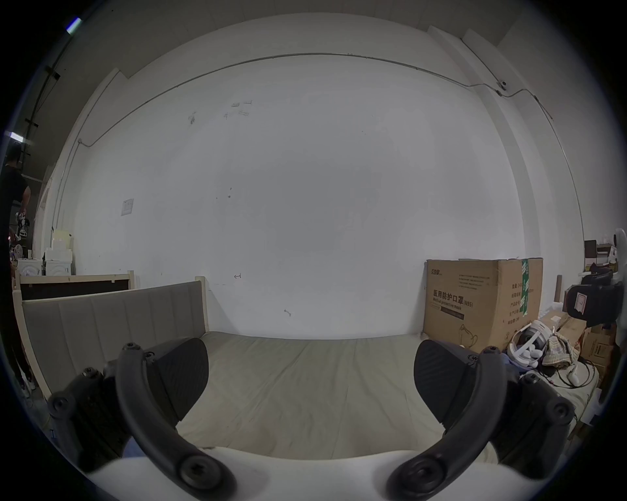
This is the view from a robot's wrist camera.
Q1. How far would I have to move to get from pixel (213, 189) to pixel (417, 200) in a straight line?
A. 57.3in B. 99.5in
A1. A.

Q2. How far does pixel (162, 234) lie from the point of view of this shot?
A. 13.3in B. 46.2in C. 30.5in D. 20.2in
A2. B.

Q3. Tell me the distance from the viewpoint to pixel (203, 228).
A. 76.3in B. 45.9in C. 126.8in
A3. B.

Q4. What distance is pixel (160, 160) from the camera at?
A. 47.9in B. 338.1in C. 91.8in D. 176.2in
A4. A.

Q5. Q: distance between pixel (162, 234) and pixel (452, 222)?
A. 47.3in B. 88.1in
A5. B.

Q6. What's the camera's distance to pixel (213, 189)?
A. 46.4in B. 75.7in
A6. A.

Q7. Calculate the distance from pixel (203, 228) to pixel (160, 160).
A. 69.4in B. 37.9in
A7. B.

